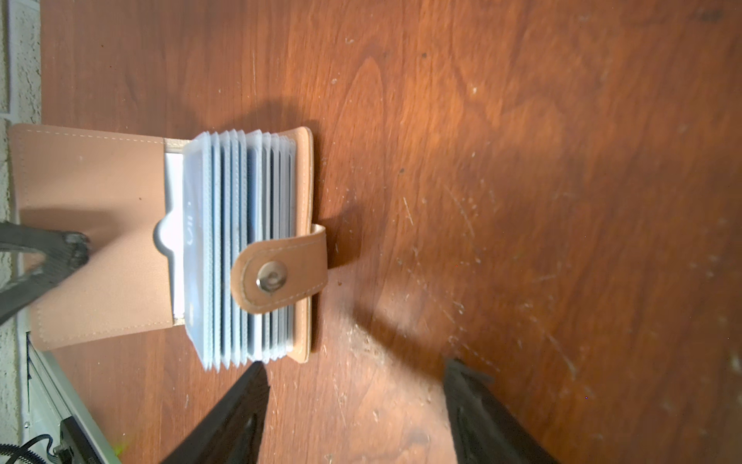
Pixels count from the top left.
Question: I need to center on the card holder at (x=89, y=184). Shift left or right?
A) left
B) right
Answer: A)

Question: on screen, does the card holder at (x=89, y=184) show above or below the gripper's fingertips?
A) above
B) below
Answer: A)

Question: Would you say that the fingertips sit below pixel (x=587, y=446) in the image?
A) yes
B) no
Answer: B)

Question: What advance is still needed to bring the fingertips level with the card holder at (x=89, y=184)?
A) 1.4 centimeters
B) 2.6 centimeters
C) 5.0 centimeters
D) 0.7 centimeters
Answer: C)

